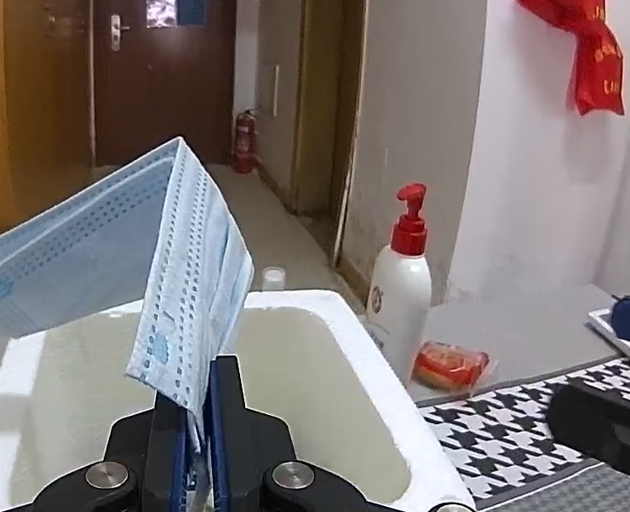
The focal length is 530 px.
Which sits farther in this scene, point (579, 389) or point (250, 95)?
point (250, 95)

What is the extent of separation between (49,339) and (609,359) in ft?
1.98

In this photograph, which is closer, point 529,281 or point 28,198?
point 28,198

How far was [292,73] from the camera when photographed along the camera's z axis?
2925 mm

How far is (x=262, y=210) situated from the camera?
3.10 m

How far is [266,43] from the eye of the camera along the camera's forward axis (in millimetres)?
3405

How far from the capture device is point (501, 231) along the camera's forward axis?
1.61 metres

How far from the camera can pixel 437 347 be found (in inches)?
20.67

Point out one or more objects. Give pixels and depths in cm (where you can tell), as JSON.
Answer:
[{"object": "open white foam box", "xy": [363, 325]}, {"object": "light blue face mask", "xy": [124, 266], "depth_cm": 16.0}]

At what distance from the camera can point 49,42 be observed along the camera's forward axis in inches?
65.45

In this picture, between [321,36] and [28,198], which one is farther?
[321,36]

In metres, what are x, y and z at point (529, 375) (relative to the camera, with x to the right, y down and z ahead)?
(0.237, 0.127, 0.526)

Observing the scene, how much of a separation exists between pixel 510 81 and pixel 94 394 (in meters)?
1.45

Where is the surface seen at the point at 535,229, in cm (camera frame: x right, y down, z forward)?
(74.7, -8.0, 165.6)

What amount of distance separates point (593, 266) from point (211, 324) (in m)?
2.06

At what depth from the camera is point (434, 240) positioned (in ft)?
5.52

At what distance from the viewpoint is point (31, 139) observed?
4.621 feet

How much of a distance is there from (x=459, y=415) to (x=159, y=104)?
3.59 m
